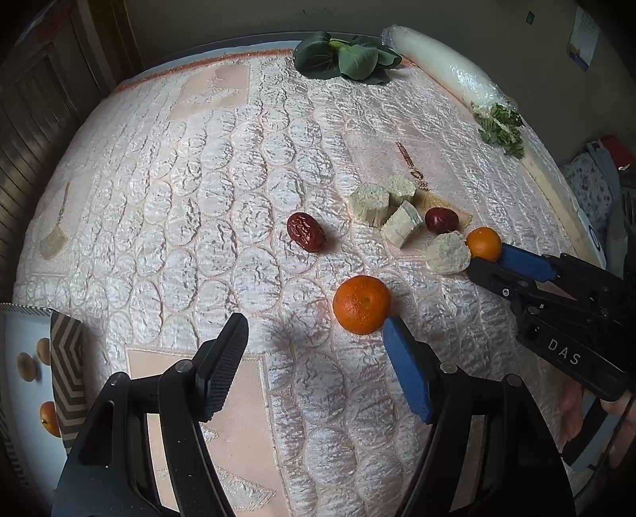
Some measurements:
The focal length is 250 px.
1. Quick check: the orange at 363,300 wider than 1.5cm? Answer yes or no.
yes
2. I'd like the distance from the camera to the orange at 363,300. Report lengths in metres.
0.124m
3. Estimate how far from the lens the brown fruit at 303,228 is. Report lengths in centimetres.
14.8cm
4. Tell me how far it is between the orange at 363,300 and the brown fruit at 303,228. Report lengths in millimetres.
57mm
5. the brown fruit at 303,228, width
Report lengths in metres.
0.018m
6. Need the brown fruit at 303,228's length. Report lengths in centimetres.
2.8cm
